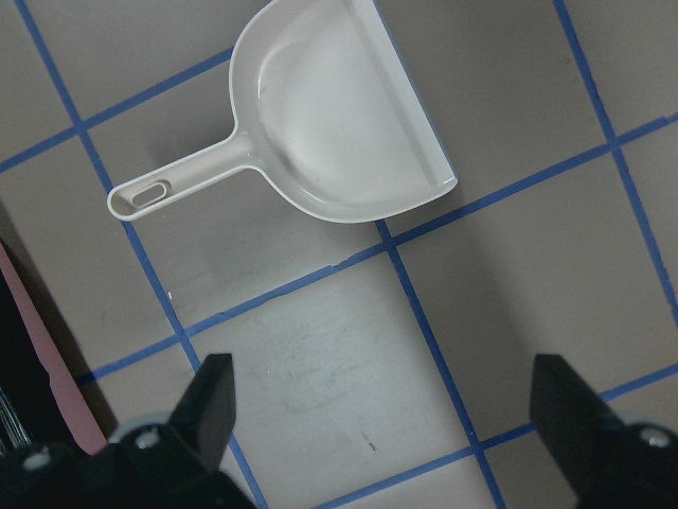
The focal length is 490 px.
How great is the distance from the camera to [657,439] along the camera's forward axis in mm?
95

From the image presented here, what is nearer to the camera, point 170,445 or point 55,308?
point 170,445

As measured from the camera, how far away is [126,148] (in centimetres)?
52.0

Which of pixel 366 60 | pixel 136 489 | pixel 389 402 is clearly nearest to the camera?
pixel 136 489

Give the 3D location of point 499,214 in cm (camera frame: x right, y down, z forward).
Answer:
(15.8, -3.9, 49.7)

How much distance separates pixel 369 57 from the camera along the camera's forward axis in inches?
18.74

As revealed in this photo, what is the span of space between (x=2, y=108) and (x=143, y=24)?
0.18 m

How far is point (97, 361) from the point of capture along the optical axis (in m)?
0.52

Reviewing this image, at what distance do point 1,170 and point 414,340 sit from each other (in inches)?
18.77

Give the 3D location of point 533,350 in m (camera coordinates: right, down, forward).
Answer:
(0.193, 0.099, 0.498)

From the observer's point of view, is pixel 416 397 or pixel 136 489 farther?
pixel 416 397

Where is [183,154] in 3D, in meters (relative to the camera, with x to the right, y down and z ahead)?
(-0.168, -0.104, 0.517)

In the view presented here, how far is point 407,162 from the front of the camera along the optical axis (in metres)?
0.48

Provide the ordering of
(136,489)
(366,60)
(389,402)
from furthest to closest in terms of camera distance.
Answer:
(389,402) → (366,60) → (136,489)

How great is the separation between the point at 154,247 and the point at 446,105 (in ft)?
1.11

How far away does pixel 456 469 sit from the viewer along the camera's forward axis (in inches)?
19.91

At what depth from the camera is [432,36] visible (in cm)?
49.5

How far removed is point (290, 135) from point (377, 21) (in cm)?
13.7

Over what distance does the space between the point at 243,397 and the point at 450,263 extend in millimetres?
258

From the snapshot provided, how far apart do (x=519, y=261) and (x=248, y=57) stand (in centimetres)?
33.9

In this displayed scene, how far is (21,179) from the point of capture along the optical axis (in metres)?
0.52

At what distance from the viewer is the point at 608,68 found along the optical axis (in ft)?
1.60
